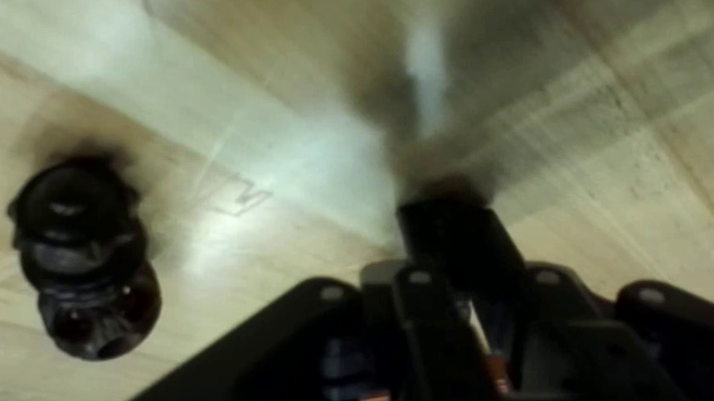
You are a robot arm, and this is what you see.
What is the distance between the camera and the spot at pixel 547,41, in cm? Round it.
11 cm.
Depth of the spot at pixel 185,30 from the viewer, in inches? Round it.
4 in.
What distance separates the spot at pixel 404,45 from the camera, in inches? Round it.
4 in.
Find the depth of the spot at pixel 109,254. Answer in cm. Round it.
13 cm.
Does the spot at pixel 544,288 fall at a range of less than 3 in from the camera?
No.
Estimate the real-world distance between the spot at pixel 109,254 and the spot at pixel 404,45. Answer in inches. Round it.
3 in.
